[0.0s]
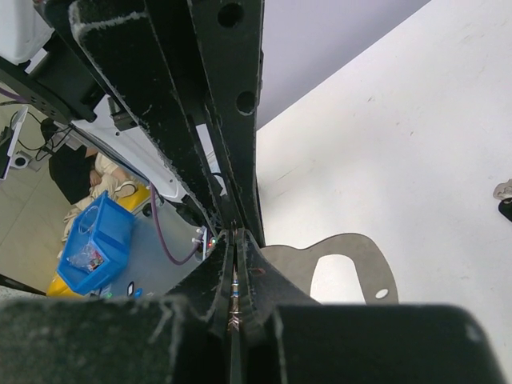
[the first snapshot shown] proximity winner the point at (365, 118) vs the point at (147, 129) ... The point at (147, 129)
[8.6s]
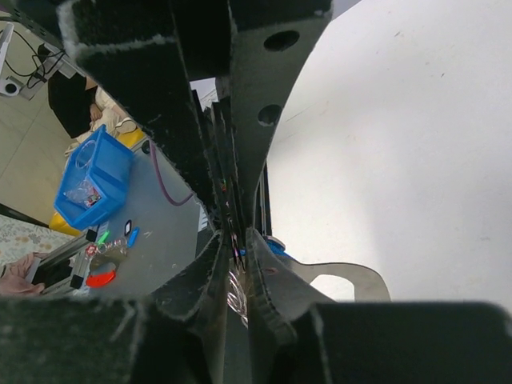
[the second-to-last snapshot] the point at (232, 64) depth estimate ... 11.6cm
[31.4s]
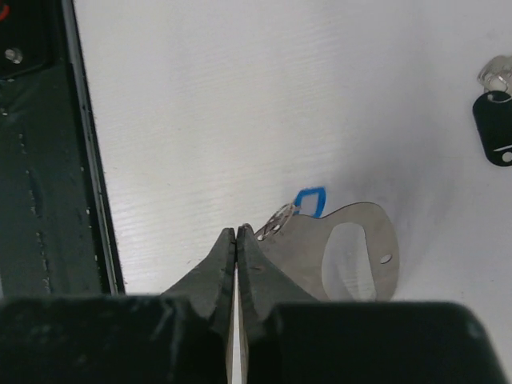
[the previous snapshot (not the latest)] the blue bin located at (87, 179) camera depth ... 78.6cm
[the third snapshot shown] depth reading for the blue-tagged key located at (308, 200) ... 25.8cm
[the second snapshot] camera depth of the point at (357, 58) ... 57.1cm
